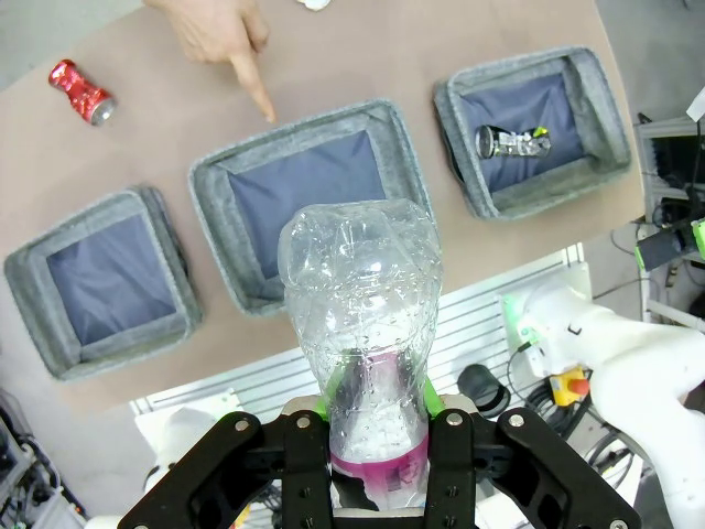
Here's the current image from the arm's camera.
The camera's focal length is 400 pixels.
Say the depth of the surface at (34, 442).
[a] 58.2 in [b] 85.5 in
[a] 58.2 in
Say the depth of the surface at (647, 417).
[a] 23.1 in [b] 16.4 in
[b] 16.4 in
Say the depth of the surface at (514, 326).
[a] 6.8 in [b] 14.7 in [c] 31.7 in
[c] 31.7 in
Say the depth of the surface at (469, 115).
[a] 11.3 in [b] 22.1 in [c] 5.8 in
[b] 22.1 in
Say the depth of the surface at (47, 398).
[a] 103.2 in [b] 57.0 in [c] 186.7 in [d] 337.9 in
[b] 57.0 in
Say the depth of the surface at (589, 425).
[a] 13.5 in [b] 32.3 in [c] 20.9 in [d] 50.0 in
[b] 32.3 in
